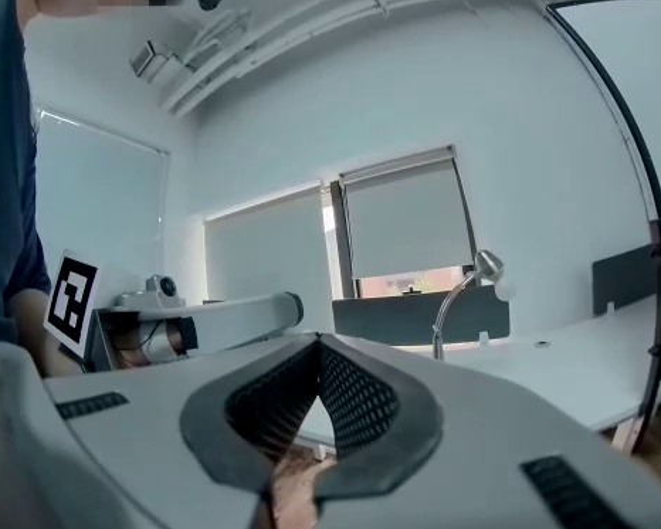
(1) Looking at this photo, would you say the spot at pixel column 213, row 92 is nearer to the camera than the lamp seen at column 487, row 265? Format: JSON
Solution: {"answer": false}
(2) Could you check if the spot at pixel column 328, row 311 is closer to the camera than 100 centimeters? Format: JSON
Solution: {"answer": false}
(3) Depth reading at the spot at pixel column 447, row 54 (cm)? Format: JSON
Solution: {"answer_cm": 85.4}
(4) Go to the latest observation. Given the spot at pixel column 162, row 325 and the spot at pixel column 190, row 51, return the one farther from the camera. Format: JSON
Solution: {"answer": "spot at pixel column 190, row 51"}
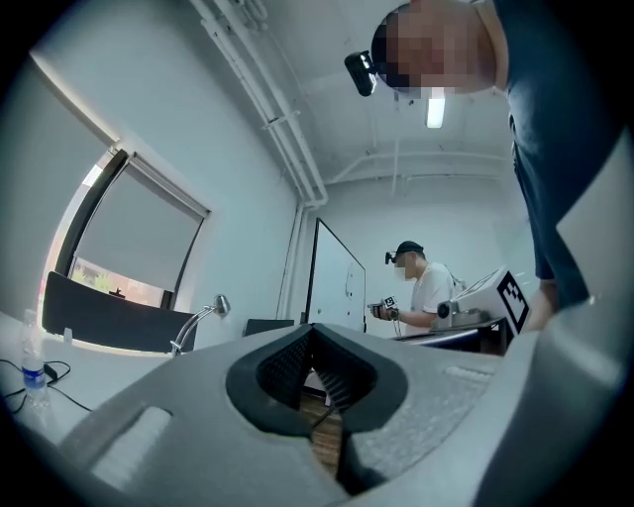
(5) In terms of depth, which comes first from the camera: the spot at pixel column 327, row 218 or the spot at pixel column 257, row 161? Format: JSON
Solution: {"answer": "spot at pixel column 257, row 161"}
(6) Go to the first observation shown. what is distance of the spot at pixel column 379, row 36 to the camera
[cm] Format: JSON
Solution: {"answer_cm": 101.9}
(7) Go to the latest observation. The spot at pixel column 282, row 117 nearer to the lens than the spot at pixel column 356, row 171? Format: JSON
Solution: {"answer": true}
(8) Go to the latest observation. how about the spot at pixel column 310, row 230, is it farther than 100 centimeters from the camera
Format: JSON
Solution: {"answer": true}
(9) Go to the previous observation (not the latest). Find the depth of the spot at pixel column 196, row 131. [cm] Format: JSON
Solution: {"answer_cm": 172.7}
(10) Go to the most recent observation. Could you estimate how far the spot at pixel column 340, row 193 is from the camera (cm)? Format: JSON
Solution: {"answer_cm": 260.1}
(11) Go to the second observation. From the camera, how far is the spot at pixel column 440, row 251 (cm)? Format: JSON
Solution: {"answer_cm": 171.5}
